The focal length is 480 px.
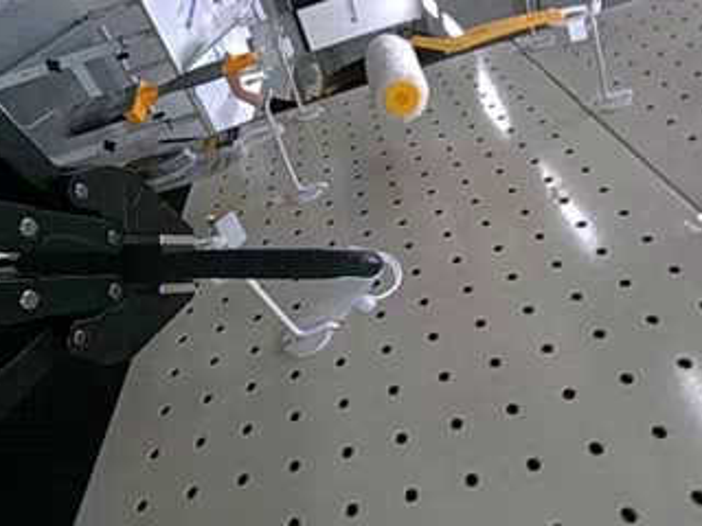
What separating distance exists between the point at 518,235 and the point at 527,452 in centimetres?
15.5

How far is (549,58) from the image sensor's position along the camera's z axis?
51.1 centimetres

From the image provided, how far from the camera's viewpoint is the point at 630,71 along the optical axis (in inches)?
17.29

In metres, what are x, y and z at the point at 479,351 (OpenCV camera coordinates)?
(0.074, 0.051, 0.268)

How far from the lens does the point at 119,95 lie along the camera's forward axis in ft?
1.864

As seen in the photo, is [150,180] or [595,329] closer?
[595,329]

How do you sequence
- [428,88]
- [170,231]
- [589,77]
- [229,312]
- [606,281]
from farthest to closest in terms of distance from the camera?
1. [428,88]
2. [589,77]
3. [229,312]
4. [606,281]
5. [170,231]

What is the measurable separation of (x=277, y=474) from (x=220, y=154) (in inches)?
10.59

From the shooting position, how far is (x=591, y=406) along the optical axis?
0.225 meters

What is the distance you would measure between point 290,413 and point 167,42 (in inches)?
55.89

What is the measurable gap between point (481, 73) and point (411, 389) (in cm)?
41.0

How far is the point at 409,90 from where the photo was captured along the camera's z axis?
1.122 feet

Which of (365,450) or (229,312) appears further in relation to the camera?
(229,312)

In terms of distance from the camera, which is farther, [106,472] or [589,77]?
[589,77]

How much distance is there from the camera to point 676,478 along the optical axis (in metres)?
0.191

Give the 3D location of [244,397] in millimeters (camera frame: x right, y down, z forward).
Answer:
(-65, 83, 298)

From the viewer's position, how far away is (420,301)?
31.0cm

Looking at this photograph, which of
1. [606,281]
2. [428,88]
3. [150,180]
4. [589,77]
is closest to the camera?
[606,281]

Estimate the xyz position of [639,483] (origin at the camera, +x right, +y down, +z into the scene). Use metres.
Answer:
(0.124, 0.095, 0.195)

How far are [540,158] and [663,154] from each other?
0.089 m

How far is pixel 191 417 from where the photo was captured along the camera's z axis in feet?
0.984

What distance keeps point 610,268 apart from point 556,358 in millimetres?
75

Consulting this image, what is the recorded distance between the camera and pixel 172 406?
1.025 feet
